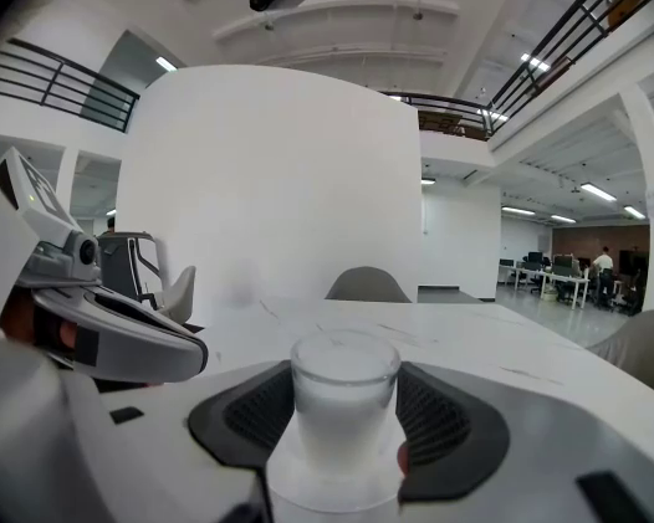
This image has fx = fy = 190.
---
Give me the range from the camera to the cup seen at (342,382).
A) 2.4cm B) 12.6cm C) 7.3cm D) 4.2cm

C

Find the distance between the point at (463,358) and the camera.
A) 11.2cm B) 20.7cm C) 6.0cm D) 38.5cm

B

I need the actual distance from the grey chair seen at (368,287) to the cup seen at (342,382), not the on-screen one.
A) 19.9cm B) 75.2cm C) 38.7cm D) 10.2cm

B

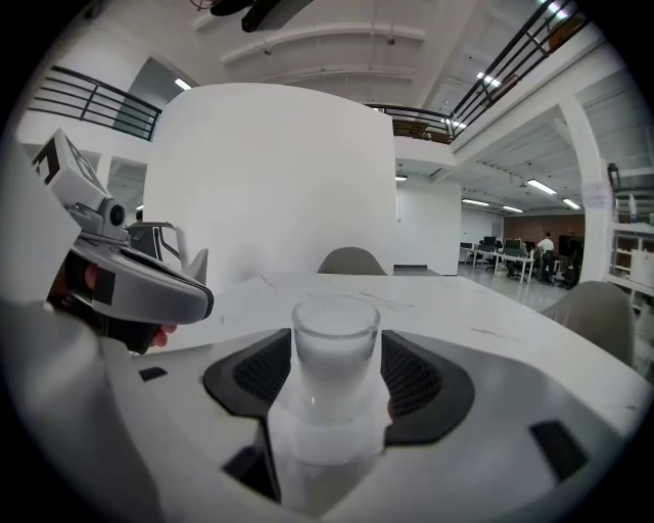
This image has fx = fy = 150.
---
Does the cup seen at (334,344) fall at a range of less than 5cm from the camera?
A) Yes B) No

B

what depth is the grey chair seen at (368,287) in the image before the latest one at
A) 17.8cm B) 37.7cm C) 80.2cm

C

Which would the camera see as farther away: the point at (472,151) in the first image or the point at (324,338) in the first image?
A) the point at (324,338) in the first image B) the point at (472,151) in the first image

B

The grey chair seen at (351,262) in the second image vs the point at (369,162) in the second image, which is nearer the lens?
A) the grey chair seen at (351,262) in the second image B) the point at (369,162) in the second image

A

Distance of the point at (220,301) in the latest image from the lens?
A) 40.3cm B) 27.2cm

B

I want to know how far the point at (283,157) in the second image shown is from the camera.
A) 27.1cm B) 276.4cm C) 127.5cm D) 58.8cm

C

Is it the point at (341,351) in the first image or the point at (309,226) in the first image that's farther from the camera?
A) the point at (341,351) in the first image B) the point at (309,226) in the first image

B

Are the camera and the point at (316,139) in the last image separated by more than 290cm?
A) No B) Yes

A

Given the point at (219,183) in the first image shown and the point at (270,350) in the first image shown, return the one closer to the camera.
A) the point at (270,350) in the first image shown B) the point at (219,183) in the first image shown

A

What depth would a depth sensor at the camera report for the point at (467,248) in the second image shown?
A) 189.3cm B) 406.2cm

B

